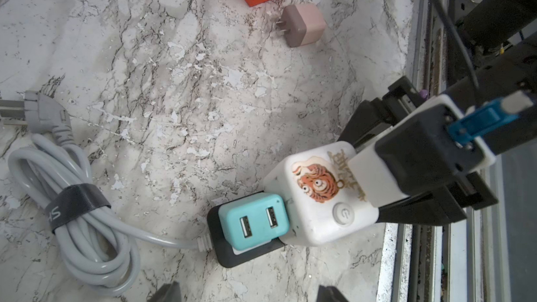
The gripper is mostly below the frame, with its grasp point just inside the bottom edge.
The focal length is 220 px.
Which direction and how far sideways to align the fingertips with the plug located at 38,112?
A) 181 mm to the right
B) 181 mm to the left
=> B
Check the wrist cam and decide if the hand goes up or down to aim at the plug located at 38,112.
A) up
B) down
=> A
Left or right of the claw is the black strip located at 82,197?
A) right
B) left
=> B
